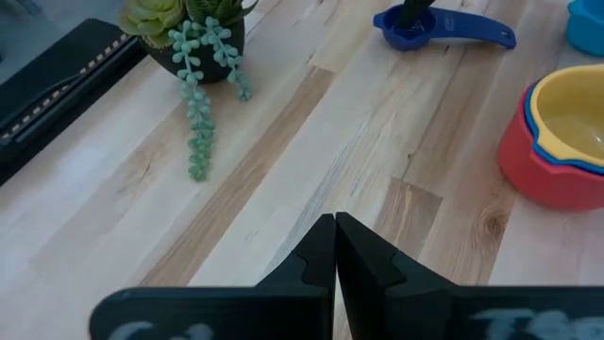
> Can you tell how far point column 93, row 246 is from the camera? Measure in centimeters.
That's 24.6 centimeters.
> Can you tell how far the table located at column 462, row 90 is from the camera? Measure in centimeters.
That's 27.3 centimeters.
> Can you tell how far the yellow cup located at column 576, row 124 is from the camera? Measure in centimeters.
That's 21.9 centimeters.
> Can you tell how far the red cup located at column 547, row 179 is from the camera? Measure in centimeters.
That's 18.1 centimeters.
